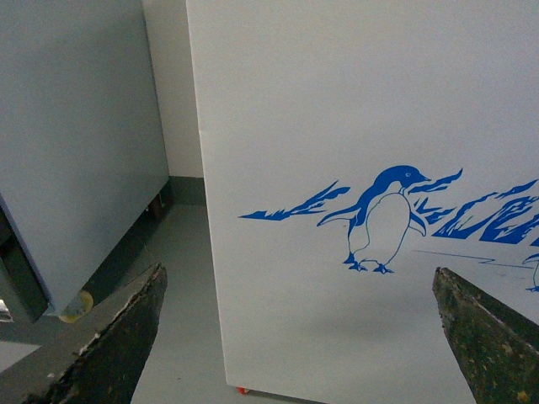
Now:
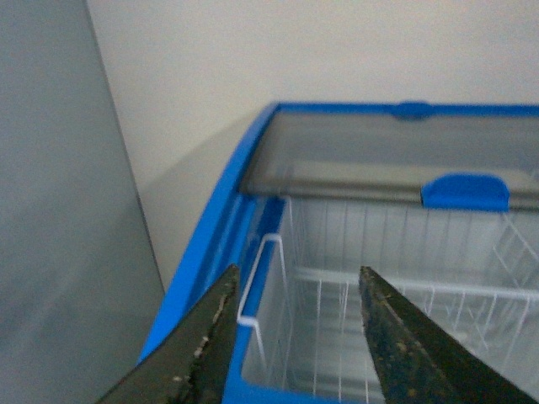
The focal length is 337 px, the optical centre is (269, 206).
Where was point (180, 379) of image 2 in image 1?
on the gripper
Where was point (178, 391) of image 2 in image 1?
on the gripper
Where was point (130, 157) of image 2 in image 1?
[163, 118]
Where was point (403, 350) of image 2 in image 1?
on the gripper
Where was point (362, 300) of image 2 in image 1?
on the gripper
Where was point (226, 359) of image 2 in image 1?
on the gripper
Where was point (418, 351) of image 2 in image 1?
on the gripper
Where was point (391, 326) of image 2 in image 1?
on the gripper
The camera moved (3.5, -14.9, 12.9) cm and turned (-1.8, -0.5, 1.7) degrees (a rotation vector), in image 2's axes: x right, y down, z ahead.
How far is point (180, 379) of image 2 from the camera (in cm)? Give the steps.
Same point in image 1: it moves with the camera, so can't triangulate
Depth by eye ≈ 5.7 cm
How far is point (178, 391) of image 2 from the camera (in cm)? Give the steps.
Same point in image 1: it moves with the camera, so can't triangulate
Depth by eye ≈ 5.5 cm
